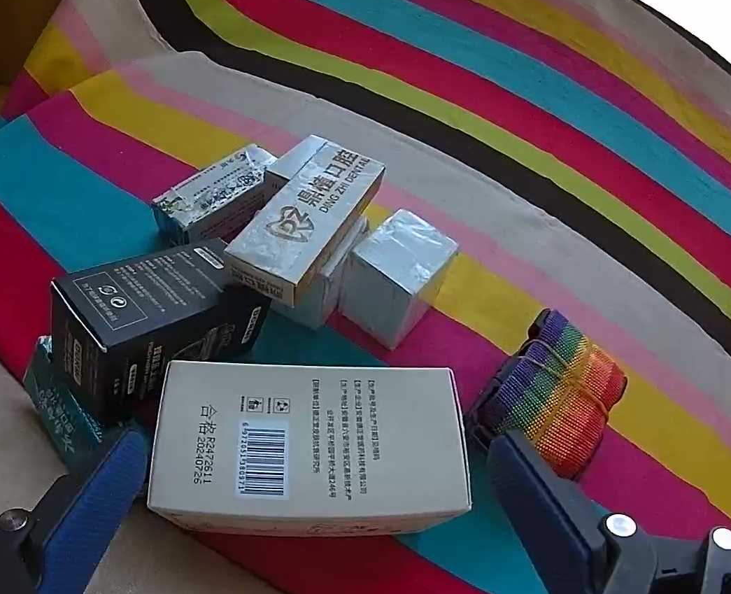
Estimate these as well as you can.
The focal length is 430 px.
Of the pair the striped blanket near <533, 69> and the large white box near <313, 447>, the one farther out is the striped blanket.
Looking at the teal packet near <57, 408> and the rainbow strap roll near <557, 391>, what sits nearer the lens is the teal packet.
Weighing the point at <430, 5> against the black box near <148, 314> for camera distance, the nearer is the black box near <148, 314>.
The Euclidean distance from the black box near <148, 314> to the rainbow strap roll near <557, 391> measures 0.161 m.
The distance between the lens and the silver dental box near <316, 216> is 0.162 m.
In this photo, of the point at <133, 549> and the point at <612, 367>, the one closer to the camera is the point at <133, 549>.
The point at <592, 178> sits 0.331 m from the camera.
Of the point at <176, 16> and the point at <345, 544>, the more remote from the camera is the point at <176, 16>.
